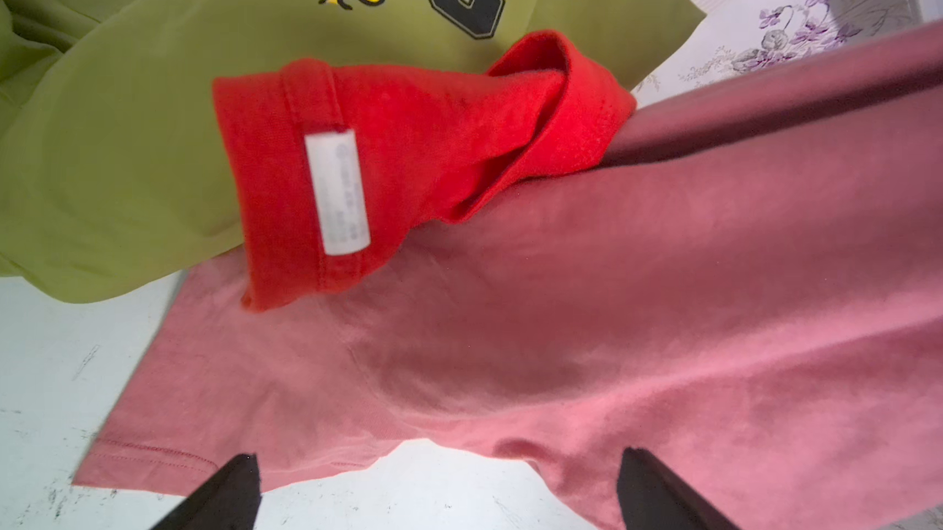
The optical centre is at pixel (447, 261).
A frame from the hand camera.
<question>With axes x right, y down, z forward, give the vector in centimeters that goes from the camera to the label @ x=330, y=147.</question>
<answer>(-3.3, -3.1, 10.8)</answer>
